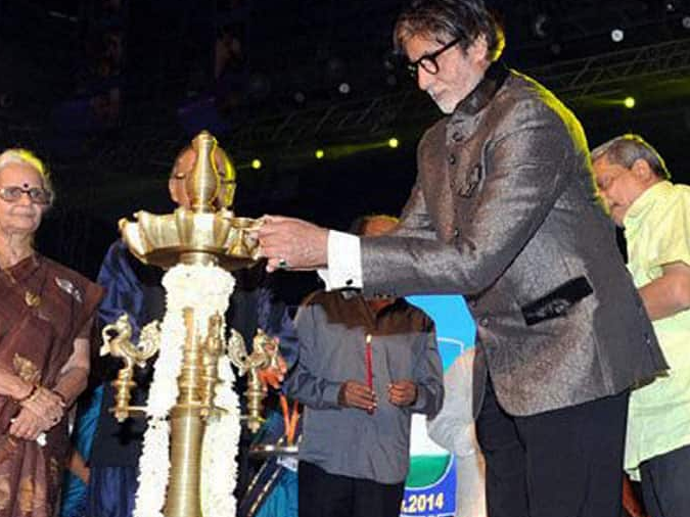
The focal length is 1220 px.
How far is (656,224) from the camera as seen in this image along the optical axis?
3.63 metres

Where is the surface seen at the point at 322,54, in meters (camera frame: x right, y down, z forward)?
(-0.23, -2.06, 12.39)

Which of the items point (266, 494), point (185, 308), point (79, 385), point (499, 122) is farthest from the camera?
point (266, 494)

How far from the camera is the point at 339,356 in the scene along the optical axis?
4668 millimetres

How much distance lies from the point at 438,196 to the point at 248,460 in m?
2.16

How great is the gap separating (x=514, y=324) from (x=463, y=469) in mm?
2641

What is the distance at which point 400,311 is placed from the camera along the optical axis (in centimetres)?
494

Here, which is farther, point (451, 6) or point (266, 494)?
point (266, 494)

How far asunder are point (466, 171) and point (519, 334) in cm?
37

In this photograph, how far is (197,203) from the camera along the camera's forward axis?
2151 millimetres

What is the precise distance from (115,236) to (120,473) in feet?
27.2

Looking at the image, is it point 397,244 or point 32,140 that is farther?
point 32,140

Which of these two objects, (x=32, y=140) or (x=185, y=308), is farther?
(x=32, y=140)

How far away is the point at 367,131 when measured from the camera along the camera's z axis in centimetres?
1072

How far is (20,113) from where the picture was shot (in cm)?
1183

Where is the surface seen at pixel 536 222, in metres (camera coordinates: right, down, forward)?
(0.38, -0.07, 2.43)

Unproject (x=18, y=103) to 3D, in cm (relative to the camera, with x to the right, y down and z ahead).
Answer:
(-321, -152, 1197)

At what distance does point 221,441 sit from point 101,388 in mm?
2298

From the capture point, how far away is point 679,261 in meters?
3.49

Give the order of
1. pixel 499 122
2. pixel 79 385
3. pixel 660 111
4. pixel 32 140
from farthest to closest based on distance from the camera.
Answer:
pixel 32 140
pixel 660 111
pixel 79 385
pixel 499 122

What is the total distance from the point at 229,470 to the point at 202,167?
0.56m

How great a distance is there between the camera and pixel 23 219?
3690mm

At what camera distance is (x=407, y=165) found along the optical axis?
1076 centimetres
